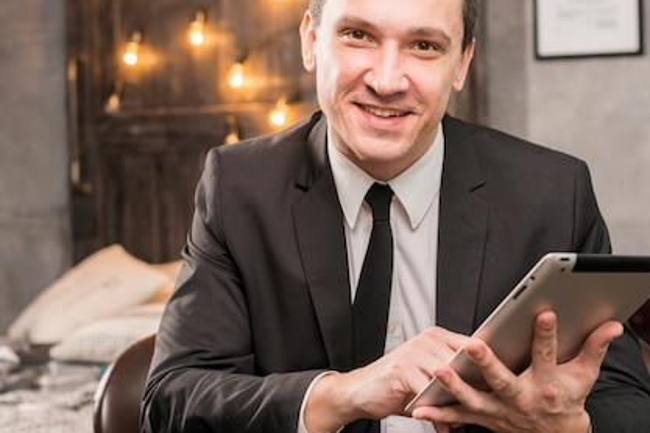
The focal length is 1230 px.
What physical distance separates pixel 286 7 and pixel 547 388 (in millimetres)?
3333

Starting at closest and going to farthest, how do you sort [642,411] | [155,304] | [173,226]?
1. [642,411]
2. [155,304]
3. [173,226]

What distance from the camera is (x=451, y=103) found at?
171 inches

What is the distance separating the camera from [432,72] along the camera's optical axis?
1828mm

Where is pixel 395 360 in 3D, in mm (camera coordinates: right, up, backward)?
(89, -183, -1575)

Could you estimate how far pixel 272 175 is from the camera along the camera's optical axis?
6.45 ft

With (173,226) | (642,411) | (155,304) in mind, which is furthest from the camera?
(173,226)

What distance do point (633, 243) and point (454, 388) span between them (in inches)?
113

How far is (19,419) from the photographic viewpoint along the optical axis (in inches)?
106

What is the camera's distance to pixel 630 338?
73.1 inches

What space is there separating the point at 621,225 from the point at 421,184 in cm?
247

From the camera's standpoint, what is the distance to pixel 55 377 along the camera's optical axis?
10.3ft

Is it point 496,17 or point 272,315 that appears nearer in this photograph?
point 272,315

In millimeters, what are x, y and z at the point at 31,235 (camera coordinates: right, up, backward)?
(-1250, -83, -5253)

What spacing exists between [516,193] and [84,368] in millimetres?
1714

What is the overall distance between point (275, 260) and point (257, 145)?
0.76 feet

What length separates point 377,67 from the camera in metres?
1.81

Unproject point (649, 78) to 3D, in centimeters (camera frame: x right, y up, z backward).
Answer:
(109, 47, -417)

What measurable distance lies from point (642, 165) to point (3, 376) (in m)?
2.24

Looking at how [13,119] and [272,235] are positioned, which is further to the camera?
[13,119]

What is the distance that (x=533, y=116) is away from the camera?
170 inches

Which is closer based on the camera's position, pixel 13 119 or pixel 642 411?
pixel 642 411

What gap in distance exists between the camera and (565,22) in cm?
426
